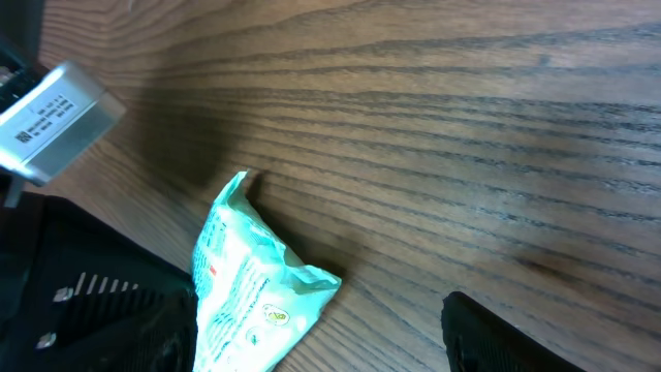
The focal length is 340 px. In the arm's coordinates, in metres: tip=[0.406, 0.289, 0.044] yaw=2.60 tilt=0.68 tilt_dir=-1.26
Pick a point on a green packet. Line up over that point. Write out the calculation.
Green packet: at (264, 293)
Spot straight below the gripper: (391, 268)
Gap right in the image ~ -0.045 m
Gap up in the image ~ -0.011 m
Image right, in the arm's axes = (cos(yaw), sin(yaw)) = (cos(2.60), sin(2.60)) = (-0.857, 0.516)
Image up, in the arm's axes = (-sin(yaw), cos(yaw)) = (-0.516, -0.857)
Move = gap right * image right + gap up * image up = -0.045 * (-0.857, 0.516) + (-0.011) * (-0.516, -0.857) = (0.044, -0.014) m
Target = tip + move = (0.406, 0.289) + (0.044, -0.014) = (0.450, 0.275) m
Distance to move = sqrt(0.044**2 + (-0.014)**2) = 0.046 m
Already lined up (within 0.02 m)? 0.046 >= 0.02, so no
